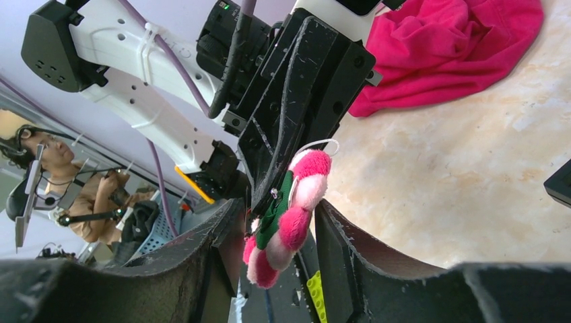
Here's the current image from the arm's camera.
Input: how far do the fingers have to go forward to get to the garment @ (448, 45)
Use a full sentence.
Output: The forward offset of the garment @ (448, 45) from the gripper's fingertips along the gripper's pointing direction is 8.4 inches.
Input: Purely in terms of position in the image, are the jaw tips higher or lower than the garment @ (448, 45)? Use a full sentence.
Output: In the image, the jaw tips appear lower than the garment @ (448, 45).
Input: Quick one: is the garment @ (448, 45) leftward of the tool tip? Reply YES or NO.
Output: NO.
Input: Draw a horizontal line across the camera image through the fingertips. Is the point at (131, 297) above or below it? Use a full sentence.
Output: In the camera image, the point at (131, 297) is below the fingertips.
